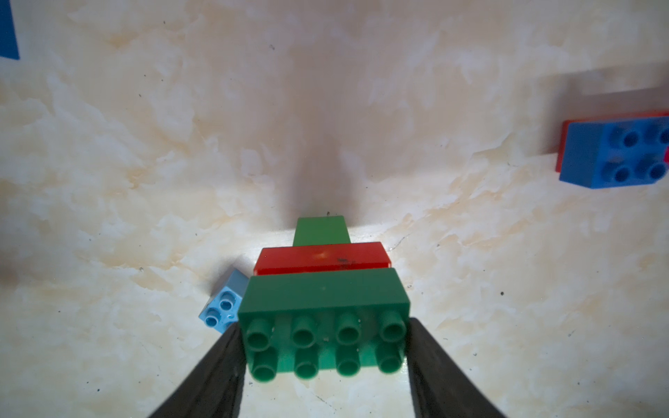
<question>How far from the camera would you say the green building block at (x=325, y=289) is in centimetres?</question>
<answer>8.8 cm</answer>
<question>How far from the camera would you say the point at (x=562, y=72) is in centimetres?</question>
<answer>14.3 cm</answer>
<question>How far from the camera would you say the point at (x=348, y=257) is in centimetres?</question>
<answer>10.5 cm</answer>
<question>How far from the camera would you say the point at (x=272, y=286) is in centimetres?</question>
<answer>9.1 cm</answer>
